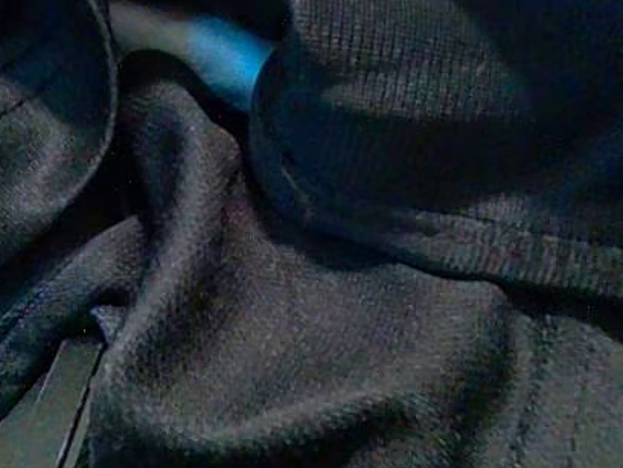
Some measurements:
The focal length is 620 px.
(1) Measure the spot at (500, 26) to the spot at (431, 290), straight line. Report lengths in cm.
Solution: 3.2 cm
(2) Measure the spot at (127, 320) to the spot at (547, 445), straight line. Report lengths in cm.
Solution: 4.7 cm
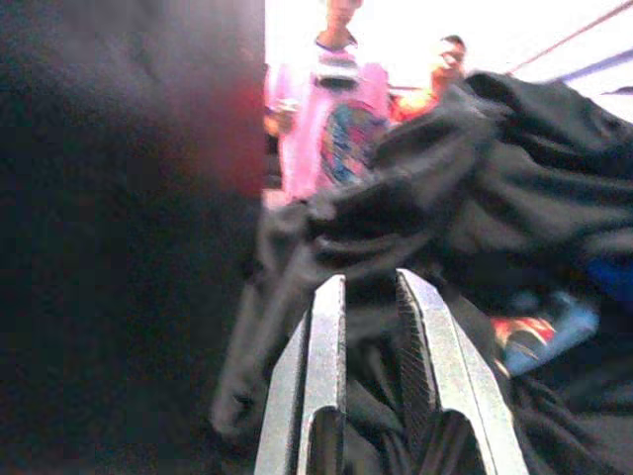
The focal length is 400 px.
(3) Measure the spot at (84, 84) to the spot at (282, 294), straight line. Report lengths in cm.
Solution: 15.6 cm
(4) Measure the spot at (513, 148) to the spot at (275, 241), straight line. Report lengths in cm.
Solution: 16.8 cm
